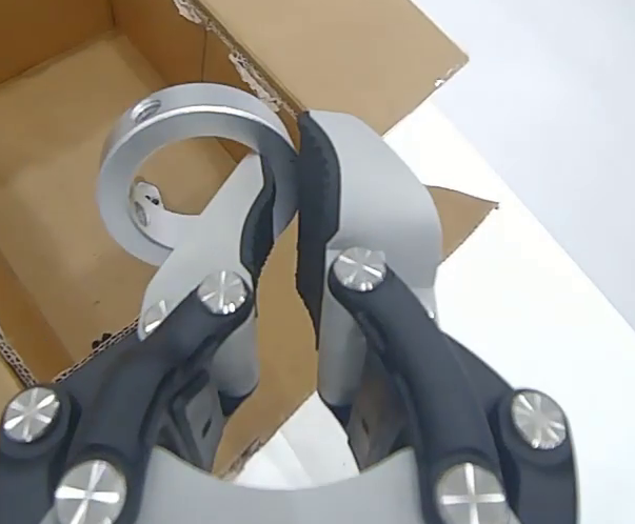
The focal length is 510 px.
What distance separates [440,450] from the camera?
0.227 ft

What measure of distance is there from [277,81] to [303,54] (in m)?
0.029

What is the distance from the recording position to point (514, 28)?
4.862ft

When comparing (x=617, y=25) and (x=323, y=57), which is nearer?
(x=323, y=57)

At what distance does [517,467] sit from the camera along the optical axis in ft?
0.234

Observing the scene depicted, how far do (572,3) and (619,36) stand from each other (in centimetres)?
19.6

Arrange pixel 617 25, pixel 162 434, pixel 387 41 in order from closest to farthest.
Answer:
1. pixel 162 434
2. pixel 387 41
3. pixel 617 25

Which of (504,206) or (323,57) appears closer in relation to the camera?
(323,57)

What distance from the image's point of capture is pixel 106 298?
17.34 inches

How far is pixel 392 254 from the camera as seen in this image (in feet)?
0.324

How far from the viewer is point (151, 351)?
0.081 metres

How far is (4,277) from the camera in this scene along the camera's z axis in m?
0.402

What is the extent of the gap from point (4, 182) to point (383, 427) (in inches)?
18.66

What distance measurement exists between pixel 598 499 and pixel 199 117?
542 mm

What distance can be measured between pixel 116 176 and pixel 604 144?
1615 millimetres

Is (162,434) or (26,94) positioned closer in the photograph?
(162,434)

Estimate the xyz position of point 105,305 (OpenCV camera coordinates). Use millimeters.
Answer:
(-184, 37, 439)

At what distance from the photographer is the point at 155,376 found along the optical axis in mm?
78

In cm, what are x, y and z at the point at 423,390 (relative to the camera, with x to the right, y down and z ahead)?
(1.4, 1.8, 7.6)

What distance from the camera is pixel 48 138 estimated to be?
1.499 ft

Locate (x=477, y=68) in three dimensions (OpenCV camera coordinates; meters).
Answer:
(0.461, -0.557, 1.397)

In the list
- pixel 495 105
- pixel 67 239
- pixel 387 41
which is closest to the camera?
pixel 387 41

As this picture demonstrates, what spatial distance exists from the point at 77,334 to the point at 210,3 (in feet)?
0.957
